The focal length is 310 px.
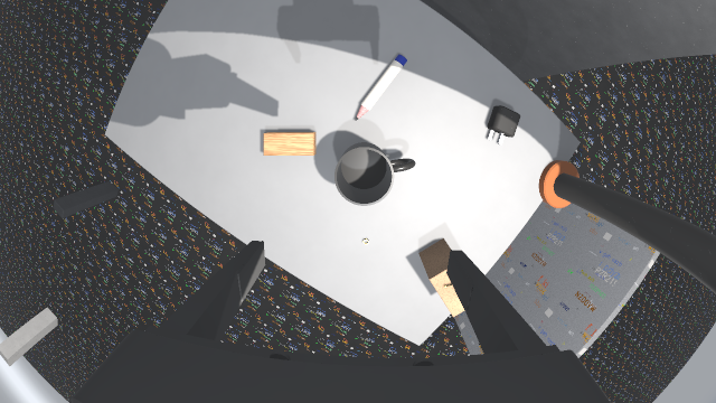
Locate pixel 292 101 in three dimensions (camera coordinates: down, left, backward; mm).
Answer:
(-163, 107, -481)

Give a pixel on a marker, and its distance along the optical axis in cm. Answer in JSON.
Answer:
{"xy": [382, 85], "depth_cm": 45.6}

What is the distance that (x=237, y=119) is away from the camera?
19.23 inches

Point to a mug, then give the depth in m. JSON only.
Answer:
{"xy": [367, 174], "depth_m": 0.506}

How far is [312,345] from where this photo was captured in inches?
61.90

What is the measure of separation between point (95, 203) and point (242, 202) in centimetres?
132.1

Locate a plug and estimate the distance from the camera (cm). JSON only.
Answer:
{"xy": [502, 123], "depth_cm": 44.8}

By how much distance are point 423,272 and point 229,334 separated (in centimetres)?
147.4

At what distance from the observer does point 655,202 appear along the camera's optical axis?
1335 mm

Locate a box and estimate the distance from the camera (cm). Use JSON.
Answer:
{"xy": [439, 277], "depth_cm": 44.6}

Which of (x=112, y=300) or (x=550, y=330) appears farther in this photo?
(x=112, y=300)

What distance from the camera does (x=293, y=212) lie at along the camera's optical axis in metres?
0.528

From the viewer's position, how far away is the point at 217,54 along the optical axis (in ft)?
1.505

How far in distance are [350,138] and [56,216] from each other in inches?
89.61

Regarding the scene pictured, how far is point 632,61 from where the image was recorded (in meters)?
0.416

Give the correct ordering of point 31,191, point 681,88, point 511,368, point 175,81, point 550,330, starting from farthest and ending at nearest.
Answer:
point 31,191 > point 681,88 > point 550,330 > point 175,81 > point 511,368

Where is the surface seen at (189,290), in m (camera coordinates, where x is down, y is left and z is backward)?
(0.495, 0.937, -1.505)

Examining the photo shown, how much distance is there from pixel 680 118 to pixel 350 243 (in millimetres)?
2316

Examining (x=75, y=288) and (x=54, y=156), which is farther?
(x=75, y=288)

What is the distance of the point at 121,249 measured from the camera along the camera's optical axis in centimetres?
145.6

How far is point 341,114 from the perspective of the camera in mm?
486

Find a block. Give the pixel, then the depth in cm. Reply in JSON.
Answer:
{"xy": [289, 143], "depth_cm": 47.1}
